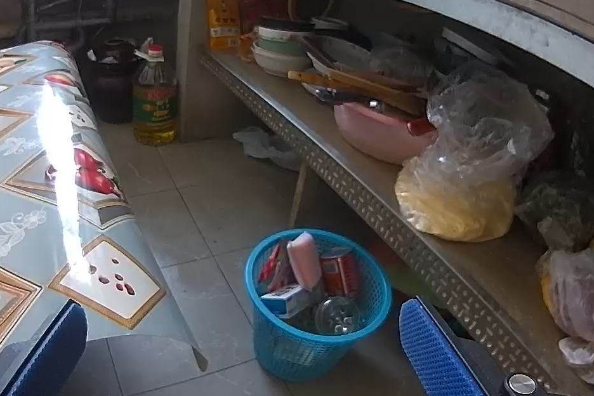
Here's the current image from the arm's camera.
How far does the blue basket lie from the point of view of this shot? Report lengths in cm. Answer in JSON.
Answer: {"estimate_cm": 60.5}
Measured side to side, is the bottle located at (155, 83) larger than 29 cm? Answer in JSON.
Answer: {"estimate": false}
Give me the direct distance from the bottle located at (155, 83) to the blue basket located at (289, 353). Report lengths in cm. Answer in JSON.
Answer: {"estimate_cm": 96.2}
